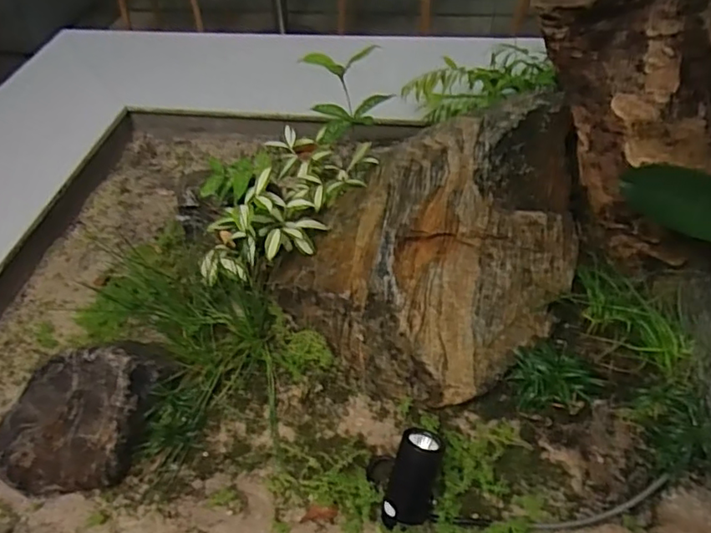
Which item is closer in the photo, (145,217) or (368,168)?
(368,168)

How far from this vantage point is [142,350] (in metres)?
0.891

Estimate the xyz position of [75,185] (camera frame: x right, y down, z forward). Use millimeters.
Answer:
(-631, -182, 1271)

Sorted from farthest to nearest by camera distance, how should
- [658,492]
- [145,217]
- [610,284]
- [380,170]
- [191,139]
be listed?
[191,139] → [145,217] → [380,170] → [610,284] → [658,492]

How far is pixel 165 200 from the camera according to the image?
1337mm

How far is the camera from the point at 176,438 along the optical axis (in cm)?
87.0

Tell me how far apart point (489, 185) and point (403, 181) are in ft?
0.429

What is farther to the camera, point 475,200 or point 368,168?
point 368,168

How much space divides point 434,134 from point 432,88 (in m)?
0.330

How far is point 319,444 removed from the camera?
2.833 feet

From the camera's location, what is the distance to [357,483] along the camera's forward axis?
824mm

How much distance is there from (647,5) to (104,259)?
3.446 ft

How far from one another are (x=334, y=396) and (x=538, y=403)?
293 millimetres

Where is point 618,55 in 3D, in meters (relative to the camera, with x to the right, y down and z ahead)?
(0.334, -0.269, 0.769)

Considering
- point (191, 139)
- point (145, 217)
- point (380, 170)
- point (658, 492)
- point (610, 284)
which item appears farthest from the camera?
point (191, 139)

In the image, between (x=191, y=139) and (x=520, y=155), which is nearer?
(x=520, y=155)

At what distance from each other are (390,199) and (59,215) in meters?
0.757

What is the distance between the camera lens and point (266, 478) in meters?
0.851

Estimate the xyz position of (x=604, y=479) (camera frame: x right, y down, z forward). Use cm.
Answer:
(33.3, 28.7, 81.1)

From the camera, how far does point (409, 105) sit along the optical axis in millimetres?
1242

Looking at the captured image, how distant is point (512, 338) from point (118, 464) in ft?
2.005

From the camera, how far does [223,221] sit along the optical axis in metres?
0.994

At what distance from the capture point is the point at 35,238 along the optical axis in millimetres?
1163
